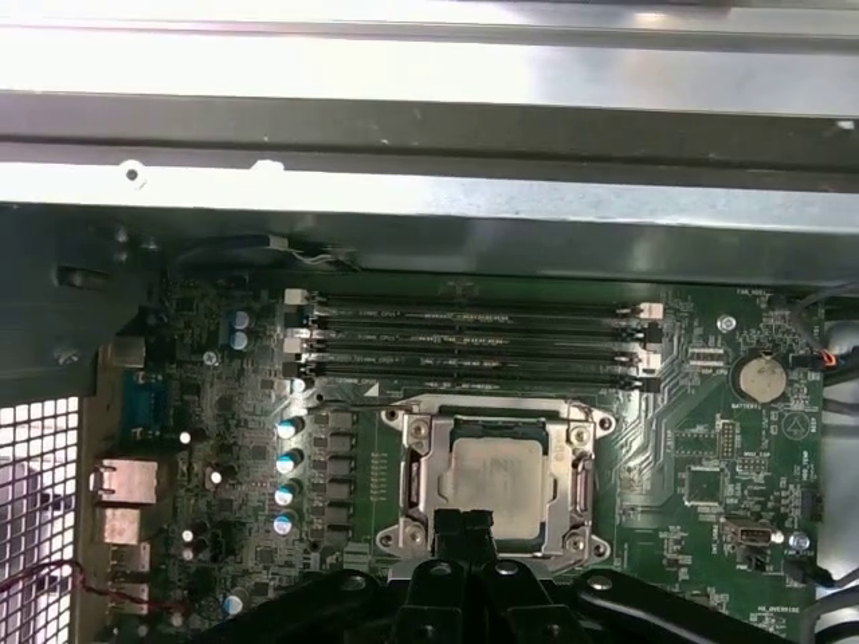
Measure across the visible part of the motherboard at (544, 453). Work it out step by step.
Real span ≈ 29.8 cm
Edges: (124, 452), (819, 455)
Apparent span = √((819 − 124)² + (455 − 452)²) = 695 px
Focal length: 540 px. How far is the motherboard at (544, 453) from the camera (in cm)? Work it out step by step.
Distance from the camera = focal length × real span / apparent span = 540 × 29.8 / 695 = 23.2 cm
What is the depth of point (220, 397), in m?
0.237
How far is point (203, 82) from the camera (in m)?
0.264
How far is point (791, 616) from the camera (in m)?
0.232
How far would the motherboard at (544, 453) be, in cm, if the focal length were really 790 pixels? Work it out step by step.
Distance from the camera = focal length × real span / apparent span = 790 × 29.8 / 695 = 33.9 cm
